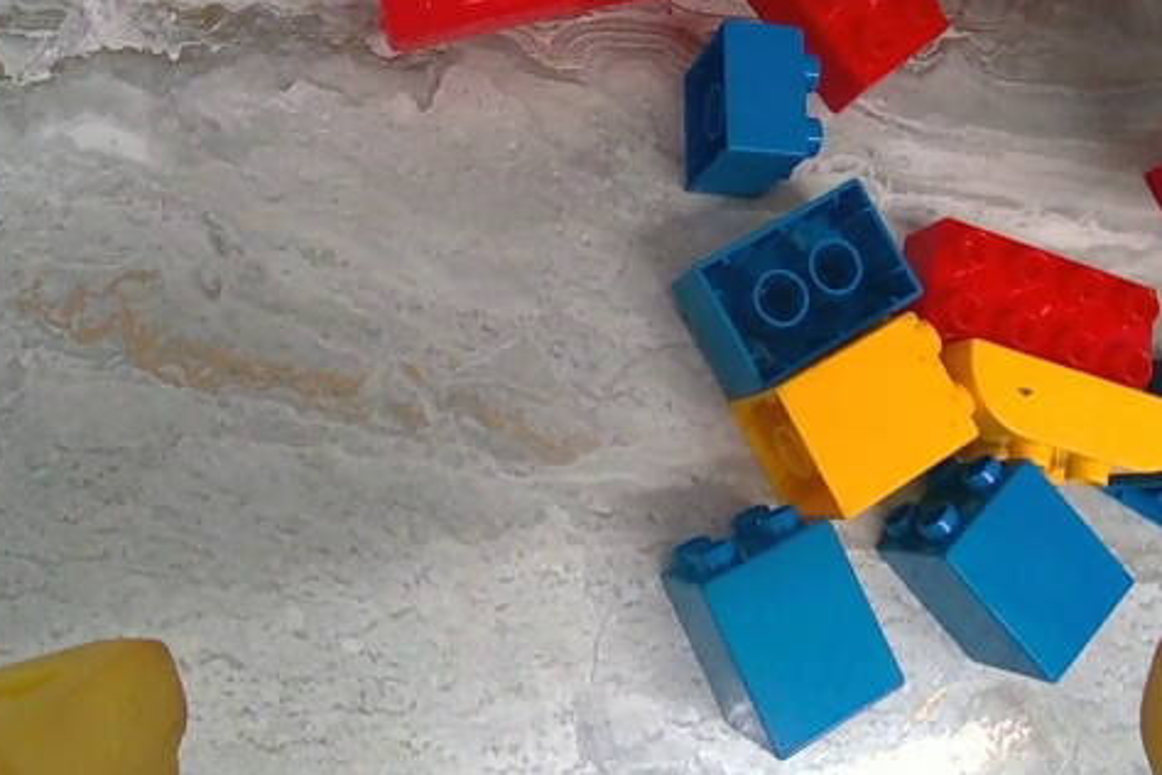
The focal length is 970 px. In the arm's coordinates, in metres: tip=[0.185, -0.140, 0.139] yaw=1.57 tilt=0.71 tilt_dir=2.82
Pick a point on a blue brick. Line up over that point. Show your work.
Blue brick: at (994, 550)
Spot straight below the gripper: (506, 609)
Offset right in the image: about 0.102 m
Offset up in the image: about 0.013 m
Image right, in the arm's axes = (cos(yaw), sin(yaw)) = (cos(1.57), sin(1.57)) = (0.001, 1.000)
Image up, in the arm's axes = (-sin(yaw), cos(yaw)) = (-1.000, 0.001)
Move = offset right * image right + offset up * image up = 0.102 * (0.001, 1.000) + 0.013 * (-1.000, 0.001) = (-0.013, 0.102) m
Target = tip + move = (0.185, -0.140) + (-0.013, 0.102) = (0.172, -0.038) m
Distance to move = sqrt((-0.013)^2 + 0.102^2) = 0.103 m
Lined up before moving (within 0.02 m)? 0.103 >= 0.02, so no
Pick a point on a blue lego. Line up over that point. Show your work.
Blue lego: at (770, 604)
Spot straight below the gripper: (506, 609)
Offset right in the image: about 0.050 m
Offset up in the image: about 0.002 m
Image right, in the arm's axes = (cos(yaw), sin(yaw)) = (cos(1.57), sin(1.57)) = (0.001, 1.000)
Image up, in the arm's axes = (-sin(yaw), cos(yaw)) = (-1.000, 0.001)
Move = offset right * image right + offset up * image up = 0.050 * (0.001, 1.000) + 0.002 * (-1.000, 0.001) = (-0.002, 0.050) m
Target = tip + move = (0.185, -0.140) + (-0.002, 0.050) = (0.183, -0.090) m
Distance to move = sqrt((-0.002)^2 + 0.050^2) = 0.050 m
Lined up before moving (within 0.02 m)? 0.050 >= 0.02, so no
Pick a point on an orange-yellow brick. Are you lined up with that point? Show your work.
Orange-yellow brick: at (864, 420)
Spot straight below the gripper: (506, 609)
Offset right in the image: about 0.071 m
Offset up in the image: about 0.040 m
Image right, in the arm's axes = (cos(yaw), sin(yaw)) = (cos(1.57), sin(1.57)) = (0.001, 1.000)
Image up, in the arm's axes = (-sin(yaw), cos(yaw)) = (-1.000, 0.001)
Move = offset right * image right + offset up * image up = 0.071 * (0.001, 1.000) + 0.040 * (-1.000, 0.001) = (-0.040, 0.071) m
Target = tip + move = (0.185, -0.140) + (-0.040, 0.071) = (0.145, -0.069) m
Distance to move = sqrt((-0.040)^2 + 0.071^2) = 0.081 m
Lined up (within 0.02 m)? 0.081 >= 0.02, so no
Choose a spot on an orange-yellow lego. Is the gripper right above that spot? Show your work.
Orange-yellow lego: at (1082, 425)
Spot straight below the gripper: (506, 609)
Offset right in the image: about 0.126 m
Offset up in the image: about 0.041 m
Image right, in the arm's axes = (cos(yaw), sin(yaw)) = (cos(1.57), sin(1.57)) = (0.001, 1.000)
Image up, in the arm's axes = (-sin(yaw), cos(yaw)) = (-1.000, 0.001)
Move = offset right * image right + offset up * image up = 0.126 * (0.001, 1.000) + 0.041 * (-1.000, 0.001) = (-0.041, 0.126) m
Target = tip + move = (0.185, -0.140) + (-0.041, 0.126) = (0.144, -0.014) m
Distance to move = sqrt((-0.041)^2 + 0.126^2) = 0.133 m
Lined up (within 0.02 m)? 0.133 >= 0.02, so no
